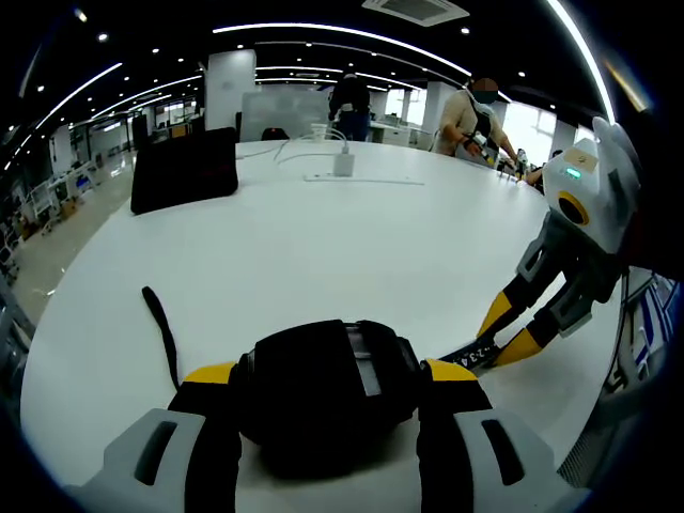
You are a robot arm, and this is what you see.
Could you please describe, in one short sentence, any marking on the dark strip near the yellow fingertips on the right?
The dark strip has white numbers printed on it.
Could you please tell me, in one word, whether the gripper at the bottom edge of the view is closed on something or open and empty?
Closed
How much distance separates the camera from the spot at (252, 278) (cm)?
22.4 cm.
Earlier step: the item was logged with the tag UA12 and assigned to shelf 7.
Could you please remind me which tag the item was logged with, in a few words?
Tag UA12
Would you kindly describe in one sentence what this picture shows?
A fisheye view shows grippers with yellow fingertips handling a black item over a white table, with people in an office-like room behind.
